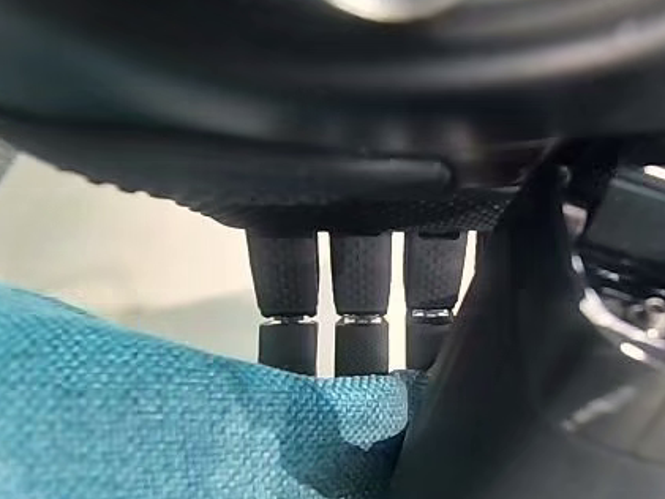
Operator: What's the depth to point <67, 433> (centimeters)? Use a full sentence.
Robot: Point <67, 433> sits 9.3 cm from the camera.
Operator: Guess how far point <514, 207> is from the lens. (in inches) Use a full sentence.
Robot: The depth of point <514, 207> is 2.7 in.
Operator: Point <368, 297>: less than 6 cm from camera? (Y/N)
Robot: N
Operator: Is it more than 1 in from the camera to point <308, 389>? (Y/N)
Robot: Y
